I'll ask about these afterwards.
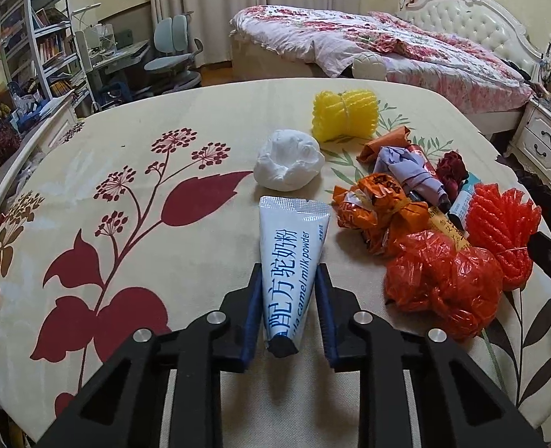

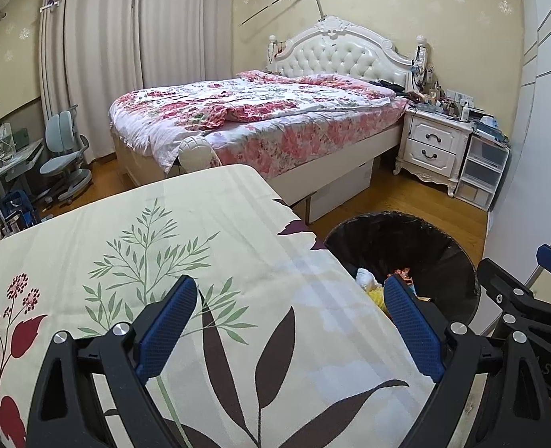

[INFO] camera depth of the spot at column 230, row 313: 21 cm
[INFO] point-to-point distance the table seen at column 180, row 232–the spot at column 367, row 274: 31 cm
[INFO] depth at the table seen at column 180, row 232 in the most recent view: 29 cm
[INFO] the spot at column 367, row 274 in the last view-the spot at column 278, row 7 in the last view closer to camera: the spot at column 367, row 274 in the last view
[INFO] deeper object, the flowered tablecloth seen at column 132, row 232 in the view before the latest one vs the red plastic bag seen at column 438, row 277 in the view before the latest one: the flowered tablecloth
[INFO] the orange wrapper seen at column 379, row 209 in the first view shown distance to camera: 14 cm
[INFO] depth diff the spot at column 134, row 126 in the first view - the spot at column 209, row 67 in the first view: -206 cm
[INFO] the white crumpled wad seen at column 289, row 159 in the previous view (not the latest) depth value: 17 cm
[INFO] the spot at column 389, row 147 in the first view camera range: 18 cm
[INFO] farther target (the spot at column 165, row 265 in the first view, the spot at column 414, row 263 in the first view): the spot at column 165, row 265 in the first view
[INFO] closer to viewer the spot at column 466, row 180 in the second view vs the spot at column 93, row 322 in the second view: the spot at column 93, row 322 in the second view
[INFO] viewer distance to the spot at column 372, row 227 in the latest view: 43 cm
